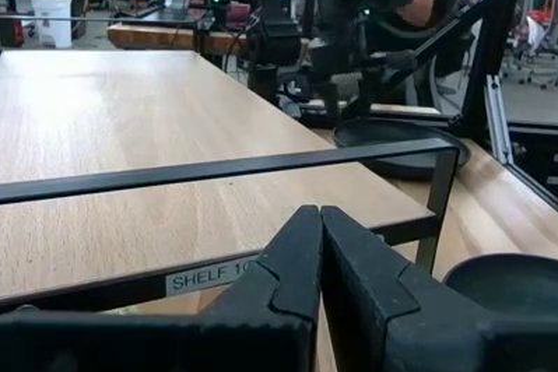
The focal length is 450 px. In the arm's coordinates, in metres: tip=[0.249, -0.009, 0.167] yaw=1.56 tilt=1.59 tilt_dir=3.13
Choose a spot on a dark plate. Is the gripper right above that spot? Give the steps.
Dark plate: pixel (520, 284)
Going straight down, the gripper lands: below the image
Gap right in the image ≈ 0.206 m
Gap up in the image ≈ 0.231 m
Image right, in the arm's axes = (cos(yaw), sin(yaw)) = (cos(1.56), sin(1.56)) = (0.011, 1.000)
Image up, in the arm's axes = (-sin(yaw), cos(yaw)) = (-1.000, 0.011)
Move = gap right × image right + gap up × image up = 0.206 × (0.011, 1.000) + 0.231 × (-1.000, 0.011) = (-0.229, 0.209) m
Goal = tip + move = (0.249, -0.009) + (-0.229, 0.209) = (0.020, 0.200) m
Length of the move = √((-0.229)² + 0.209²) = 0.310 m
Lined up (within 0.02 m)? 0.310 ≥ 0.02, so no
